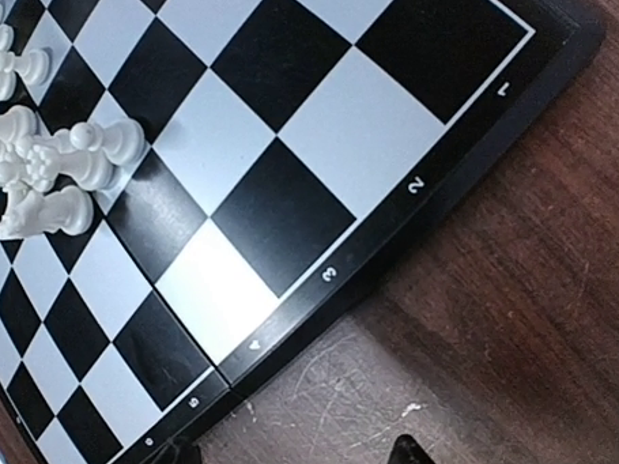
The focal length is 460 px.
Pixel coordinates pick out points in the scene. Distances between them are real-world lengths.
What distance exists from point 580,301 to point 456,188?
0.048 metres

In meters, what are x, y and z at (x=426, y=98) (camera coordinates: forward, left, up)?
(0.106, -0.029, 0.032)

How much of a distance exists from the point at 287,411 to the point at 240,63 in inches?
4.37

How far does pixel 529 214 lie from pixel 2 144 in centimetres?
18.7

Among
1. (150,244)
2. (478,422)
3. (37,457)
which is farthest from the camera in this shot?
(37,457)

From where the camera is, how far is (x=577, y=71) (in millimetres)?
105

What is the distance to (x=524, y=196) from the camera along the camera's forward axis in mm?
114

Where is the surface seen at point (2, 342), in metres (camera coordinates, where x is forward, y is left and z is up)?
(0.188, 0.150, -0.056)

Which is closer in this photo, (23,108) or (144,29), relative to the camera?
(144,29)

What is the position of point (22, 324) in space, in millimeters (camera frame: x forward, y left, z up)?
(178, 129, -43)

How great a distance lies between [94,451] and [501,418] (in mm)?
155

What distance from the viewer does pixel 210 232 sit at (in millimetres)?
133

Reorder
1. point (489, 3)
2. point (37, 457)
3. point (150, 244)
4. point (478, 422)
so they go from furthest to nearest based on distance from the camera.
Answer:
point (37, 457), point (150, 244), point (478, 422), point (489, 3)

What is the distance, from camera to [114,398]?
6.10 inches

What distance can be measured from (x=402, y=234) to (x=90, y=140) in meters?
0.098

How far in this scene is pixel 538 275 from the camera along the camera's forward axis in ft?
0.374

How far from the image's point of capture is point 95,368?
0.158 meters

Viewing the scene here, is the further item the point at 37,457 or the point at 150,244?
the point at 37,457

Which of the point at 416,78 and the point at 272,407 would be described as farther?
the point at 272,407

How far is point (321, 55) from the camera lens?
11.5cm

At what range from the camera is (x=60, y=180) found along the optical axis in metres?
0.153

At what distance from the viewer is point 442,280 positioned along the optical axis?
0.124 m

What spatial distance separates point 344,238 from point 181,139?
59 mm
